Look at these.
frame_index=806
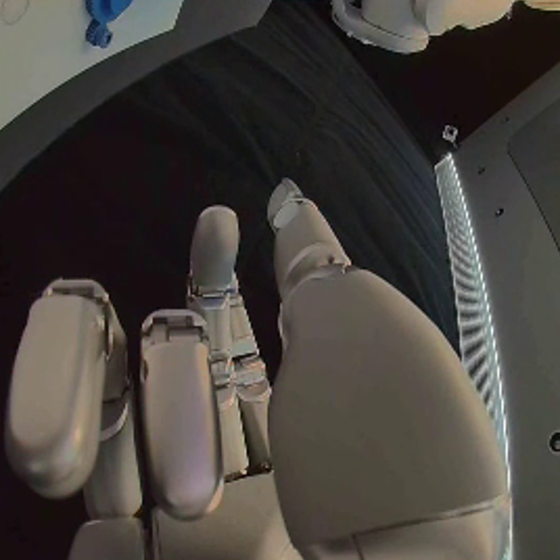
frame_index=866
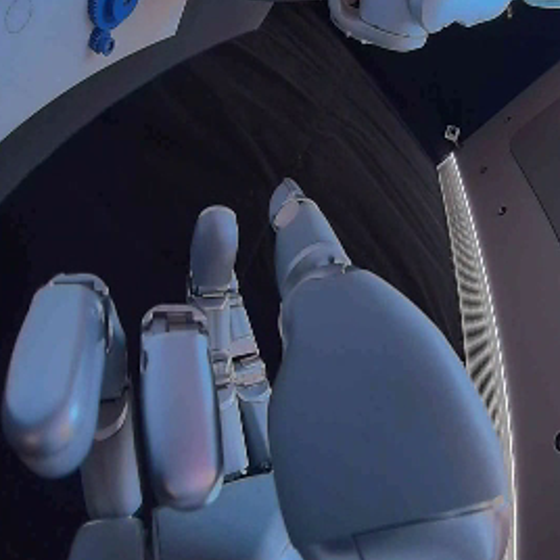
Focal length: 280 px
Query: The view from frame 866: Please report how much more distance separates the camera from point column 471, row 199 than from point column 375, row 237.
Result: 694 mm
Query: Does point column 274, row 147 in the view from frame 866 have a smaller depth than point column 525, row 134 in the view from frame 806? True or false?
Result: True
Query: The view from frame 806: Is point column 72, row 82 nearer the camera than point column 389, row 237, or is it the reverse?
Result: Point column 72, row 82
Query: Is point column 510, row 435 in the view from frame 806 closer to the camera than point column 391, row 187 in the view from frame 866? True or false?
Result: True
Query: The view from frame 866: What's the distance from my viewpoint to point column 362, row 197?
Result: 1382 mm
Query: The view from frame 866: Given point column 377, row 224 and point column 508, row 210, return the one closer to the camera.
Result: Point column 377, row 224
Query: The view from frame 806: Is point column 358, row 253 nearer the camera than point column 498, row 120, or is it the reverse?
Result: Point column 358, row 253
